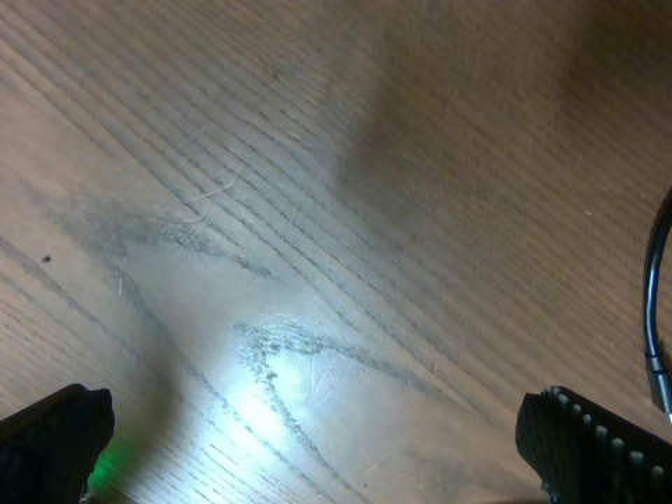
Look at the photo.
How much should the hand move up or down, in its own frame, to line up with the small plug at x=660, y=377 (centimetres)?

5.9 centimetres down

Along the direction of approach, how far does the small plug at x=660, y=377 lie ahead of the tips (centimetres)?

7.7 centimetres

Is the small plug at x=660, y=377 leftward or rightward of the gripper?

right

